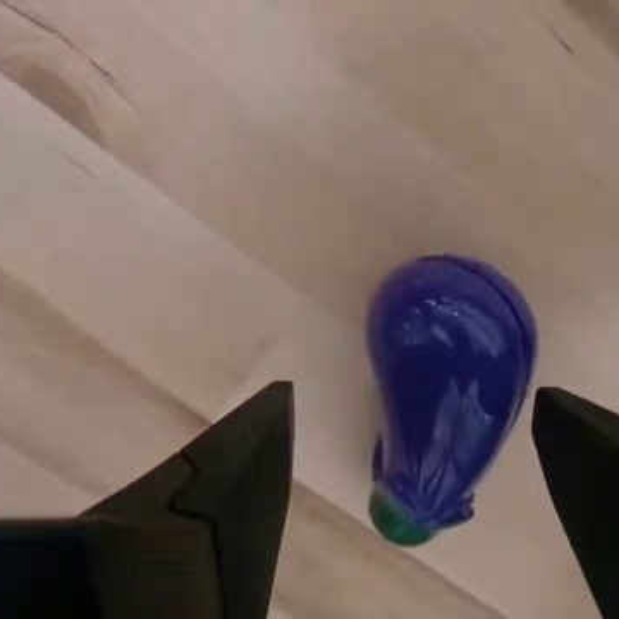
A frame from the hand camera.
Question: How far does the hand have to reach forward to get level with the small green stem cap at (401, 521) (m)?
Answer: 0.010 meters

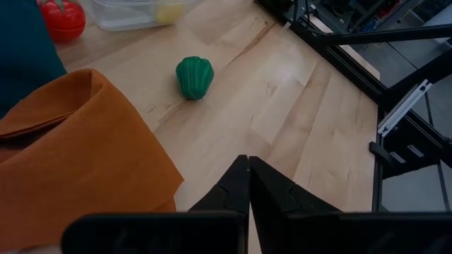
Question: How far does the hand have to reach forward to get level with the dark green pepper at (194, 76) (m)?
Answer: 0.200 meters

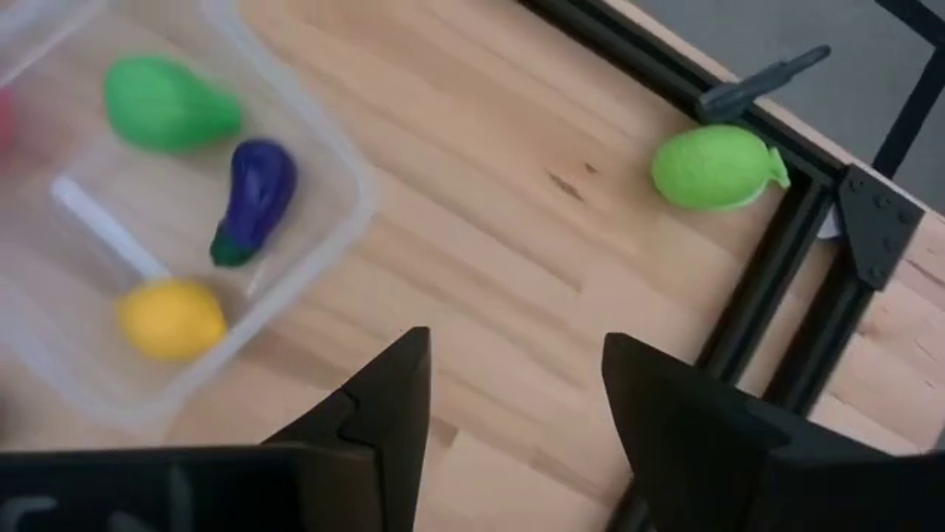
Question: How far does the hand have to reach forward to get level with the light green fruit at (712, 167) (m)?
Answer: 0.187 meters

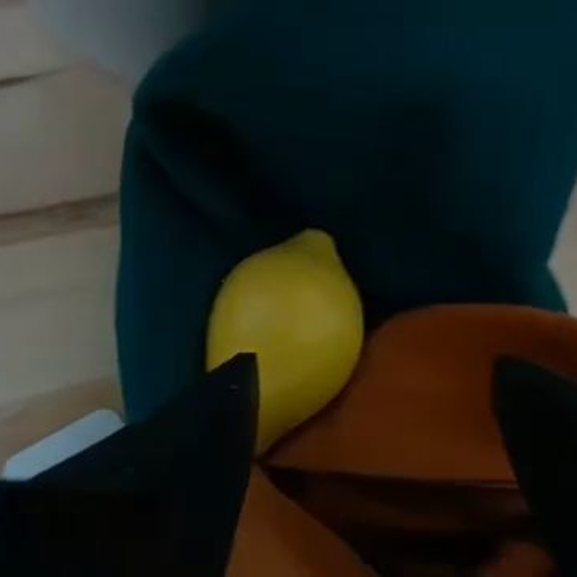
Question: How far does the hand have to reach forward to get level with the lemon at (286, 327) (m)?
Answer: 0.013 meters

